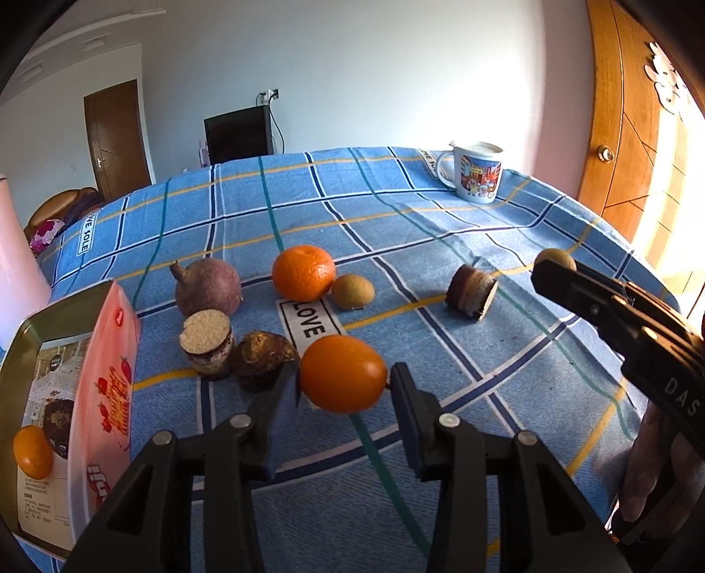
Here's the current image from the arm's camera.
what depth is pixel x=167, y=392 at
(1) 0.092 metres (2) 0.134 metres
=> 2
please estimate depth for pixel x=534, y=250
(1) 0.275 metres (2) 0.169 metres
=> 1
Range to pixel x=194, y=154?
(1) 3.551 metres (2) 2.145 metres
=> 2
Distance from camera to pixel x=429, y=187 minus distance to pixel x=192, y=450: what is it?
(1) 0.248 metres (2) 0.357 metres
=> 2
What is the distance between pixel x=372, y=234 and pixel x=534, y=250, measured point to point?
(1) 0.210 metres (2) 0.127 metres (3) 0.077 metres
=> 1
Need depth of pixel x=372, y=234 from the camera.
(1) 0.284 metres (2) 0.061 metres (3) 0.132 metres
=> 1
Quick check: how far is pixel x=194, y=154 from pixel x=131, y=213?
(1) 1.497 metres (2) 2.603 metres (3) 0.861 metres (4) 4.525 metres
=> 2
